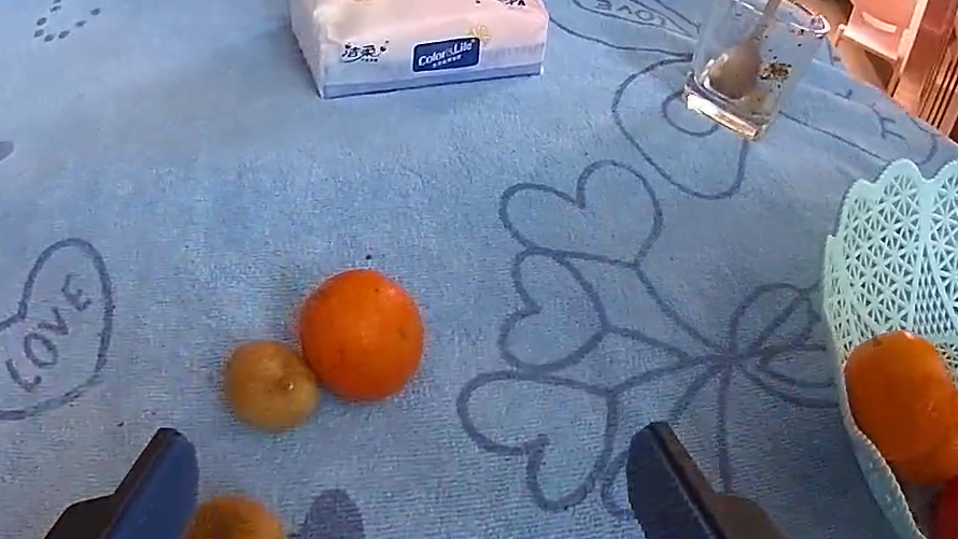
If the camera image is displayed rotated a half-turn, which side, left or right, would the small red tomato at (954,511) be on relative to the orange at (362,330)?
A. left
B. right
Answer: A.
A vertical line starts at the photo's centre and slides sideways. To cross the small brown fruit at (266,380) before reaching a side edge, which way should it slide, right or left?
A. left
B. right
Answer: A.
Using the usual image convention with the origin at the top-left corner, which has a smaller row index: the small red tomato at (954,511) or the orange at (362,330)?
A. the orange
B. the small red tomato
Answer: A.
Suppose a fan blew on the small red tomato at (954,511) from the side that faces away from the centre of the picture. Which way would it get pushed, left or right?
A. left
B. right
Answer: A.
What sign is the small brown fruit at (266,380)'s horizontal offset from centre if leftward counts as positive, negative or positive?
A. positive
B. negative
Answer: A.
